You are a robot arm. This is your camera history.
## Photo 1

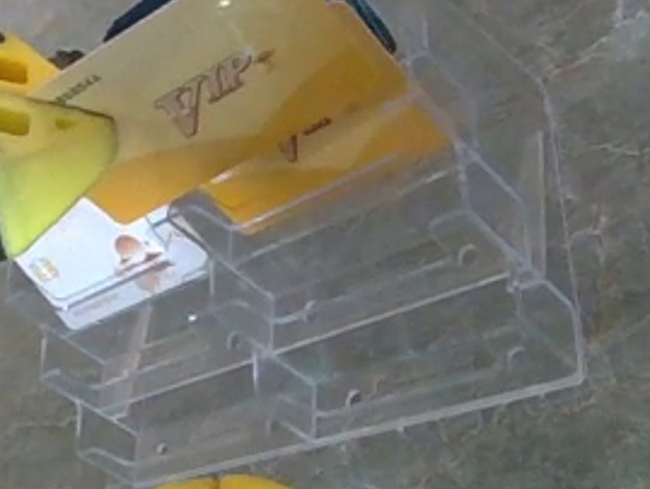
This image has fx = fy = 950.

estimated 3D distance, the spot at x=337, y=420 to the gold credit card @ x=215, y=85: 13.7 centimetres.
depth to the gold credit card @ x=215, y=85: 23.7 centimetres.
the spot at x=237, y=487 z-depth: 8.8 centimetres.
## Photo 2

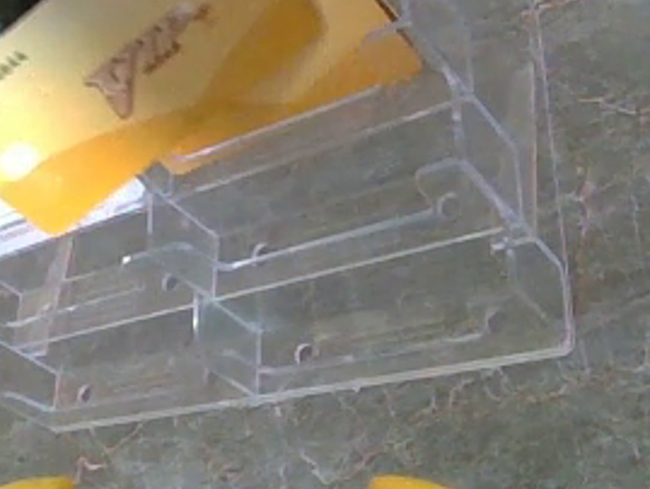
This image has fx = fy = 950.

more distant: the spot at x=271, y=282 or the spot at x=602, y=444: The spot at x=271, y=282.
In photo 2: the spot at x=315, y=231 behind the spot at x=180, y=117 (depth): 6.5 centimetres.
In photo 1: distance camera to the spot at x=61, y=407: 44.7 centimetres.
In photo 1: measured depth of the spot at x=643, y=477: 25.1 centimetres.
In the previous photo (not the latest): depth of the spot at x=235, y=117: 24.8 centimetres.
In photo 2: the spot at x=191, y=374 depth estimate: 31.3 centimetres.
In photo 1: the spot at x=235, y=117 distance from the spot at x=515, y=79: 12.4 centimetres.
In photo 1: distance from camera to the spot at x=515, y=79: 33.1 centimetres.
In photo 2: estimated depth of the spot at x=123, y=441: 32.3 centimetres.
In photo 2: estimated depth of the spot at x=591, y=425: 23.4 centimetres.
